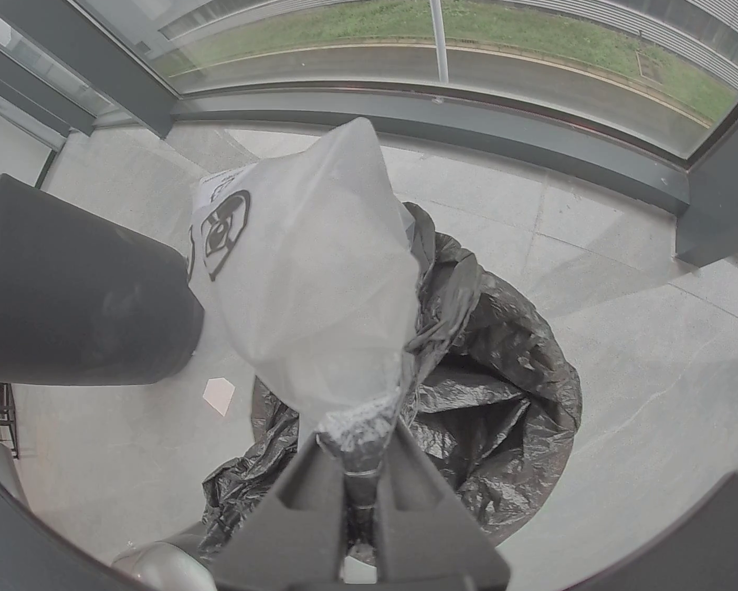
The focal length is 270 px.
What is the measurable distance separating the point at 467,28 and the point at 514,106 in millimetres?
151

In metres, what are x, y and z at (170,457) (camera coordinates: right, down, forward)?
(-0.457, 0.397, 0.508)

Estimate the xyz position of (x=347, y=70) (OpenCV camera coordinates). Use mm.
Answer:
(-40, -446, 435)

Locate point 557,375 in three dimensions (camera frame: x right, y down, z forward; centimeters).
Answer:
(11.5, 5.1, 14.8)

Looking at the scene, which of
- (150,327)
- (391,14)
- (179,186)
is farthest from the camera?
(179,186)

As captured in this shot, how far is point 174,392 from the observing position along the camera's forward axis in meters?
0.524

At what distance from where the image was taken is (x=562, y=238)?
1.212 feet

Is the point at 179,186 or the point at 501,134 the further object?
the point at 179,186

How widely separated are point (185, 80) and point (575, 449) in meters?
1.287

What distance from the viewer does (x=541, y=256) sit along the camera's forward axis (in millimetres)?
378

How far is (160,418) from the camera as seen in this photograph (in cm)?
53.1

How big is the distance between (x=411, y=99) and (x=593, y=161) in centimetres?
33.3

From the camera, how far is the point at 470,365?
8.60 inches

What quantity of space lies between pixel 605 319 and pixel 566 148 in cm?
27.0

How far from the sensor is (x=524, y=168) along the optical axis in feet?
1.298

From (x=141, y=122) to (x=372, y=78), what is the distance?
0.838 m

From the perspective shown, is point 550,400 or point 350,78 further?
point 350,78

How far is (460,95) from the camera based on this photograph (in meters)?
0.395

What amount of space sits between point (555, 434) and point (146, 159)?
1282mm

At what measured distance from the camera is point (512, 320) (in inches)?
6.44

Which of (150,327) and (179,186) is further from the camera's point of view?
(179,186)

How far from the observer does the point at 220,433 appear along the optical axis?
47.2cm

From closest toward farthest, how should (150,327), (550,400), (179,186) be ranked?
(550,400) < (150,327) < (179,186)
